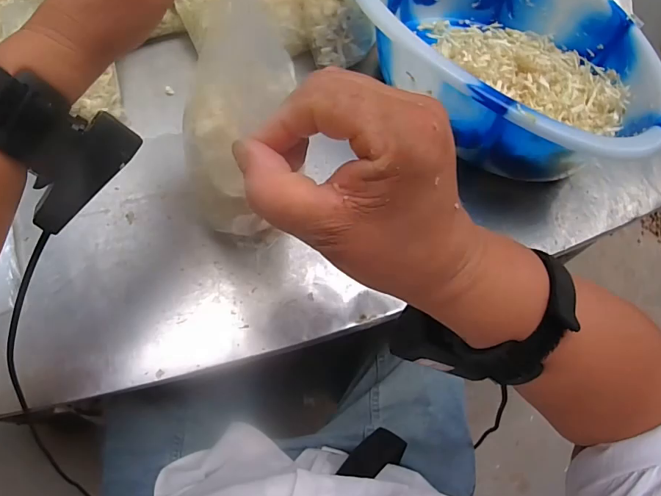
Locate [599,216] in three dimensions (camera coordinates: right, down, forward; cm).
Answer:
(30.3, -3.5, 43.7)

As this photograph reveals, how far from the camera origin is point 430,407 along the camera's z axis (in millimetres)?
482

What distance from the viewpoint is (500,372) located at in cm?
21.2

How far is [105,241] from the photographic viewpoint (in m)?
0.341

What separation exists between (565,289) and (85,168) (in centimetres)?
24.5

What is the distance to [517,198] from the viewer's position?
0.434 metres

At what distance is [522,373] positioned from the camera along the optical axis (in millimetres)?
209

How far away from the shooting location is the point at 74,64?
0.164 m

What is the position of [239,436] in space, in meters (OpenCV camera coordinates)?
(-0.090, 0.196, 0.434)

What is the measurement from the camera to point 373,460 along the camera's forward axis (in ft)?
1.206

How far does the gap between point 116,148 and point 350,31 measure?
0.305 metres

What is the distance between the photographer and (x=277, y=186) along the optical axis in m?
0.165

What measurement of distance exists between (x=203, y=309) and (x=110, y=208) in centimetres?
12.6

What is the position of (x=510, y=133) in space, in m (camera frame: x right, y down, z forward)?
(0.155, -0.095, 0.352)

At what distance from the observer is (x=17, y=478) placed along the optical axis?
78.6 centimetres

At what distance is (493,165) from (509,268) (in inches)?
9.67
